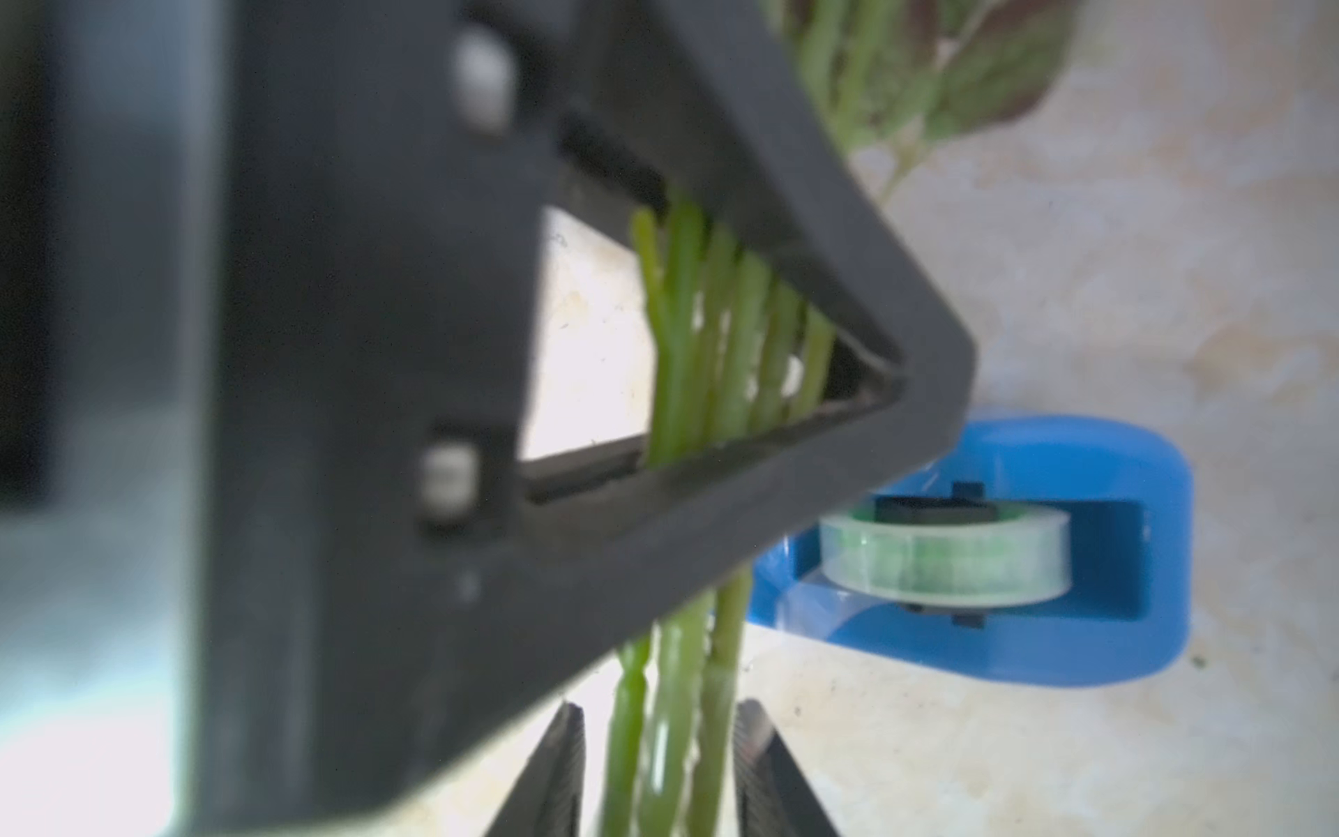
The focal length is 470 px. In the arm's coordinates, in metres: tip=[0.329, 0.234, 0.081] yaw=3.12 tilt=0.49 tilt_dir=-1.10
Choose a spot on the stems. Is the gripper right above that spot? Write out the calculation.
Stems: at (673, 695)
Going straight down, the gripper lands at: (664, 701)
Gap right in the picture: about 0.009 m
Gap up in the picture: about 0.019 m
Picture right, in the arm's axes = (cos(yaw), sin(yaw)) = (cos(3.12), sin(3.12)) = (-1.000, 0.022)
Picture up, in the arm's axes = (-sin(yaw), cos(yaw)) = (-0.022, -1.000)
Move = gap right * picture right + gap up * picture up = 0.009 * (-1.000, 0.022) + 0.019 * (-0.022, -1.000) = (-0.009, -0.019) m
Target = tip + move = (0.329, 0.234) + (-0.009, -0.019) = (0.320, 0.215) m
Distance to move = sqrt((-0.009)^2 + (-0.019)^2) = 0.021 m
Lined up (within 0.02 m)? 0.021 >= 0.02, so no
